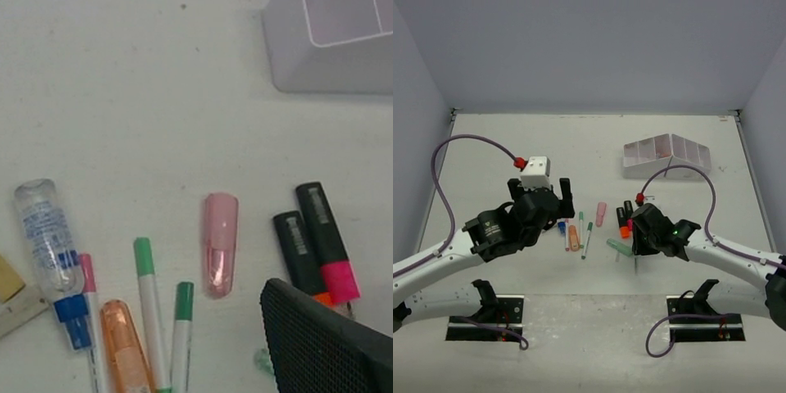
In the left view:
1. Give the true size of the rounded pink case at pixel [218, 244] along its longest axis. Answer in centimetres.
8.5 cm
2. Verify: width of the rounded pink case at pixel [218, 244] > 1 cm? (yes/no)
yes
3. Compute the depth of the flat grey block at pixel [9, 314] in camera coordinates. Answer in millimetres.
360 mm
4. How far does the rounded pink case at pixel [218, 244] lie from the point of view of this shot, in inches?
15.7 in
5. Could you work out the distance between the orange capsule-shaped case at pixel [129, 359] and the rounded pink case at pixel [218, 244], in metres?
0.115 m
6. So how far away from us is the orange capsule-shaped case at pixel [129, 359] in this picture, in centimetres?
36.5 cm
